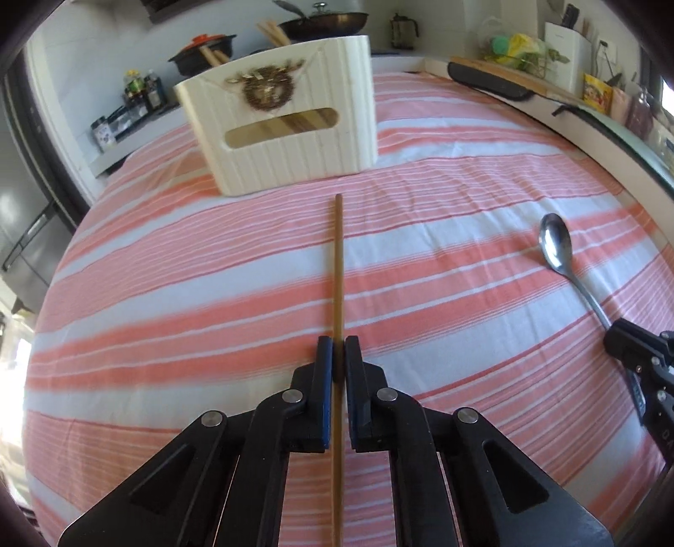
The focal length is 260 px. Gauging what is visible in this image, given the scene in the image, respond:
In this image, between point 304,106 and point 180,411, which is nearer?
point 180,411

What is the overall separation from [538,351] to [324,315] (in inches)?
4.82

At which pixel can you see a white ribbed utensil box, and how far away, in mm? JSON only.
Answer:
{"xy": [287, 122], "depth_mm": 176}

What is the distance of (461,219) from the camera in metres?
0.17

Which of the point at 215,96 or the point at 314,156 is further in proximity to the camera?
the point at 314,156

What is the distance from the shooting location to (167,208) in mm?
239

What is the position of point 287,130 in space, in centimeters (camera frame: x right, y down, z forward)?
(-3.7, -11.8, 18.1)

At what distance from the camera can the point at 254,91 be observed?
0.15 meters

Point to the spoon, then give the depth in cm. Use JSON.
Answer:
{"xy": [556, 246], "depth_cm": 13.3}

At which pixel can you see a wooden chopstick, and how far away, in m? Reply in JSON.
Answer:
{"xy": [338, 261], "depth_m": 0.157}

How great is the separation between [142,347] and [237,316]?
3.11 inches

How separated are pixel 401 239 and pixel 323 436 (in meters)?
0.13

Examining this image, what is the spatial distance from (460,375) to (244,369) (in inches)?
4.29

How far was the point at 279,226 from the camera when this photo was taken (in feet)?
0.61

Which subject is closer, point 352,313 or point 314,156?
point 352,313

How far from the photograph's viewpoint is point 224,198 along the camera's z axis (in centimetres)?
22.6

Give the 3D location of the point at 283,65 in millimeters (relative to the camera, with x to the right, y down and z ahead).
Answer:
(-36, -149, 135)

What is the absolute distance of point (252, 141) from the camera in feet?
0.60

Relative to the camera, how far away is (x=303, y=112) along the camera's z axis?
17.0cm

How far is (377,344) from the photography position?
0.12 meters
